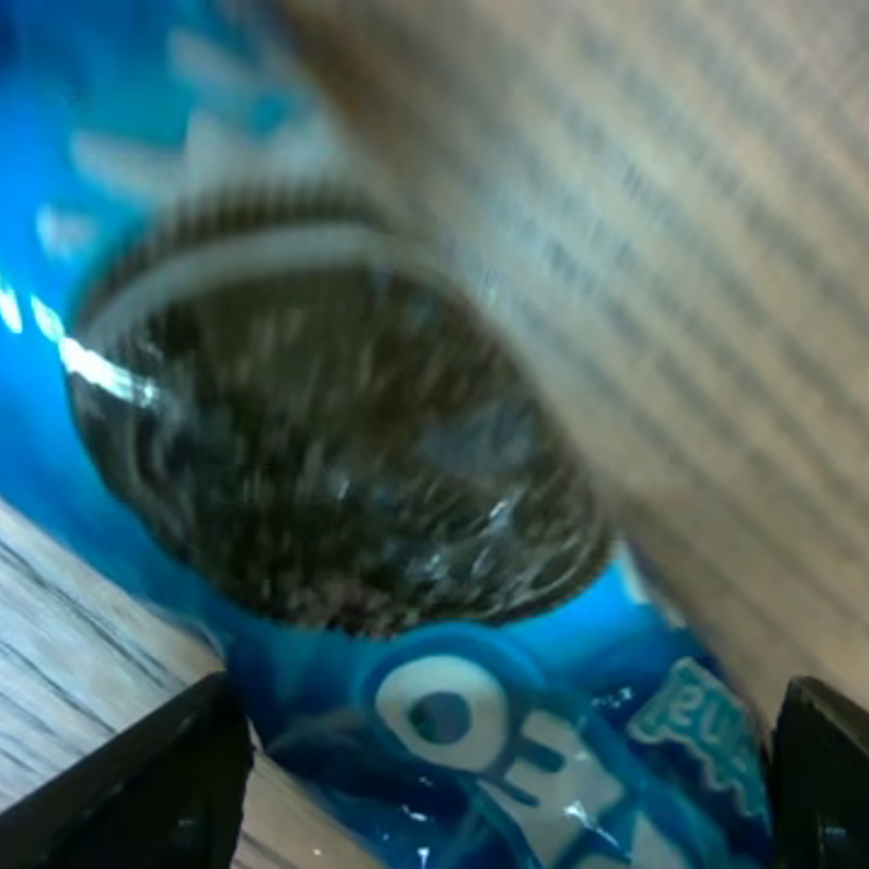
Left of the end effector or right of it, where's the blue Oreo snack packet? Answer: left
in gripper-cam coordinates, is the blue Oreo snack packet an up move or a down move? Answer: up
